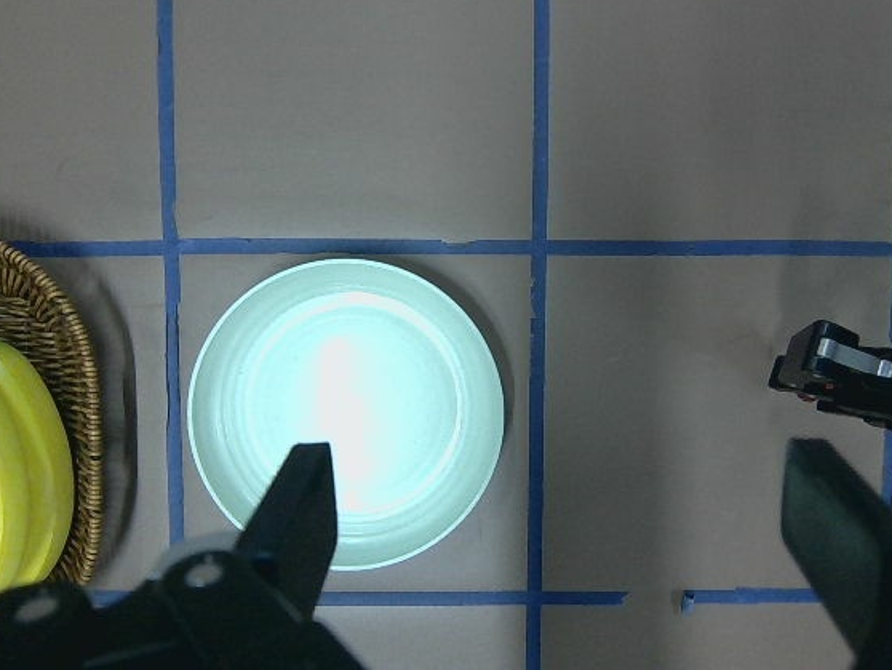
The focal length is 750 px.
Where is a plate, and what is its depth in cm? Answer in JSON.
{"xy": [350, 354], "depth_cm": 48.3}
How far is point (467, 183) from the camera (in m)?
0.484
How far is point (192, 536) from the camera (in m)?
0.498
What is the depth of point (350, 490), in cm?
48.9
